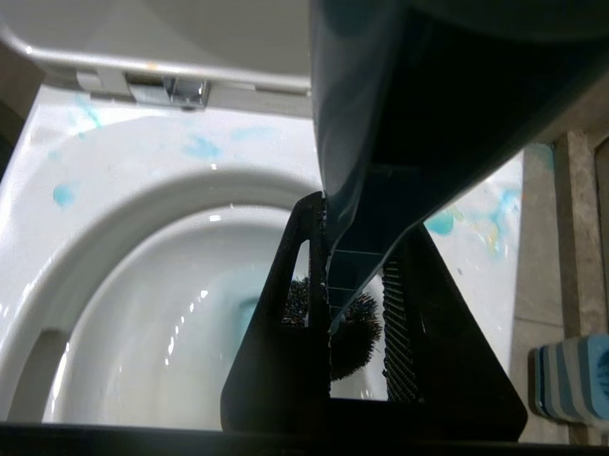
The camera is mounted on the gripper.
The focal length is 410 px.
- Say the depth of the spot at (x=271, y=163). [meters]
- approximately 0.319 meters
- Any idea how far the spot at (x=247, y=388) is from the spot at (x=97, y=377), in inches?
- approximately 13.8 inches
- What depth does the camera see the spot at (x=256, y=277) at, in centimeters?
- approximately 44.9 centimeters
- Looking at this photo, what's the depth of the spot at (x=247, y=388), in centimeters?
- approximately 7.2 centimeters
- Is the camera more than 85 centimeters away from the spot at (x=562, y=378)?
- no
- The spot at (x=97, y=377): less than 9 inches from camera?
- no
